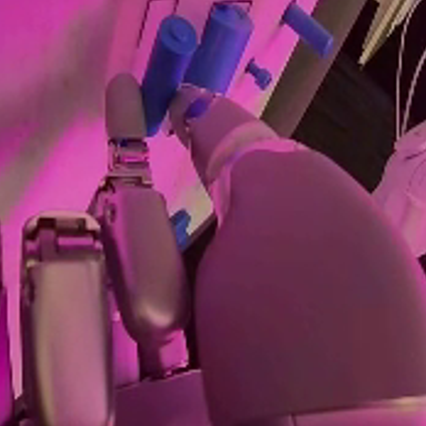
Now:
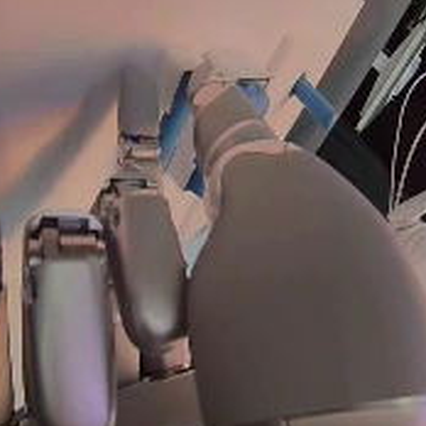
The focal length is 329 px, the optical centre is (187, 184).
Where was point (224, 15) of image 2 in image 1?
out of view
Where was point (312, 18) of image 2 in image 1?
out of view
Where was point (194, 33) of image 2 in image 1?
out of view
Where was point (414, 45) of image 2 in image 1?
out of view
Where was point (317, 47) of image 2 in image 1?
out of view
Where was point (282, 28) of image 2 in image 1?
out of view
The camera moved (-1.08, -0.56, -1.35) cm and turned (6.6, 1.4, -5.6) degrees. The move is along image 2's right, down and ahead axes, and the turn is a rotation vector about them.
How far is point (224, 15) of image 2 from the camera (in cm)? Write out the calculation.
Match in image 1: out of view, so can't triangulate
Depth by eye ≈ 14.6 cm
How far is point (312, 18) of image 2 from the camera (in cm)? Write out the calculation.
Match in image 1: out of view, so can't triangulate
Depth by eye ≈ 22.3 cm
